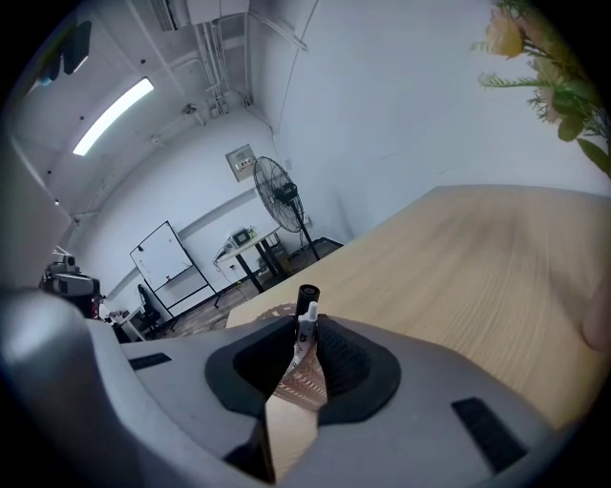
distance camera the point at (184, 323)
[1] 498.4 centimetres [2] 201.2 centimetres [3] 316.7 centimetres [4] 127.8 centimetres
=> [2]
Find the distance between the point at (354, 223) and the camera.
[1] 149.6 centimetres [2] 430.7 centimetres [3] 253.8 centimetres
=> [1]
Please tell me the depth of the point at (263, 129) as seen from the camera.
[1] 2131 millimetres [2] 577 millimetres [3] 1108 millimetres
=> [1]
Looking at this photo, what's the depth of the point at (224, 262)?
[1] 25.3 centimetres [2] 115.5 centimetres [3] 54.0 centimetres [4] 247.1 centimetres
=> [4]
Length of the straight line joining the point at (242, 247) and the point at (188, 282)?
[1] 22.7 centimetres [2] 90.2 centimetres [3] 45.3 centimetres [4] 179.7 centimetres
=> [4]
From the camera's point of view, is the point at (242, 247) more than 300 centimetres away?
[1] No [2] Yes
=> [1]
